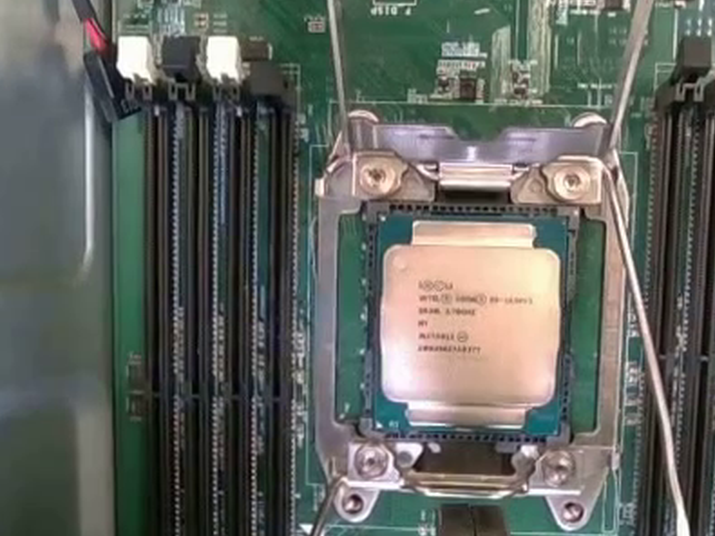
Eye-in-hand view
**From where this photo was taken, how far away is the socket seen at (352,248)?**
18.1 centimeters.

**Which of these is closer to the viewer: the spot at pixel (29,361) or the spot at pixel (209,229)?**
The spot at pixel (29,361).

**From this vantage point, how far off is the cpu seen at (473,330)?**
17.0 centimeters.

